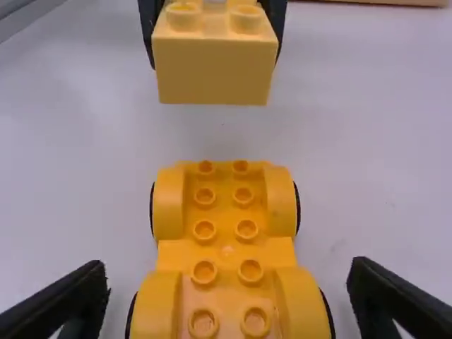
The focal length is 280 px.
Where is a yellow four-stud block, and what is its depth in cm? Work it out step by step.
Pixel: (213, 70)
Opposite edges: (152, 52), (277, 52)
Size in pixels = 277 - 152 = 125 px
Physical size ≈ 3.2 cm
Depth = focal length × physical size / size in pixels = 280 × 3.2 / 125 = 7.2 cm
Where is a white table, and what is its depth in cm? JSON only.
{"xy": [64, 183], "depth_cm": 15.1}
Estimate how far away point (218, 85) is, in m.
0.077
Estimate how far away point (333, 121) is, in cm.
19.2
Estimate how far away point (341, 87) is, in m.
0.222
